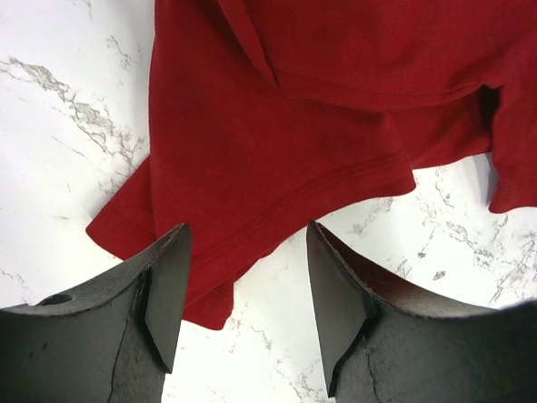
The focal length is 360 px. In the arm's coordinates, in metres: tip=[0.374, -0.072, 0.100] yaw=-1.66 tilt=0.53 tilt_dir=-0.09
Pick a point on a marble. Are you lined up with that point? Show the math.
Marble: pixel (53, 41)
Going straight down, the gripper lands at: (249, 178)
Gap right in the image: about -0.110 m
Gap up in the image: about 0.078 m
Image right, in the arm's axes = (cos(yaw), sin(yaw)) = (cos(-1.66), sin(-1.66)) = (-0.089, -0.996)
Image up, in the arm's axes = (-sin(yaw), cos(yaw)) = (0.996, -0.089)
Move = gap right * image right + gap up * image up = -0.110 * (-0.089, -0.996) + 0.078 * (0.996, -0.089) = (0.087, 0.103) m
New position = tip + move = (0.374, -0.072) + (0.087, 0.103) = (0.461, 0.031) m
Distance to move = sqrt(0.087^2 + 0.103^2) = 0.135 m
Lined up (within 0.02 m)? 0.135 >= 0.02, so no
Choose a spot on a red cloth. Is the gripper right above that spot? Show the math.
Red cloth: pixel (305, 85)
Going straight down, the gripper lands at: (249, 178)
Gap right in the image: about 0.027 m
Gap up in the image: about 0.056 m
Image right, in the arm's axes = (cos(yaw), sin(yaw)) = (cos(-1.66), sin(-1.66)) = (-0.089, -0.996)
Image up, in the arm's axes = (-sin(yaw), cos(yaw)) = (0.996, -0.089)
Move = gap right * image right + gap up * image up = 0.027 * (-0.089, -0.996) + 0.056 * (0.996, -0.089) = (0.053, -0.032) m
New position = tip + move = (0.374, -0.072) + (0.053, -0.032) = (0.427, -0.104) m
Distance to move = sqrt(0.053^2 + (-0.032)^2) = 0.062 m
Lined up (within 0.02 m)? 0.062 >= 0.02, so no
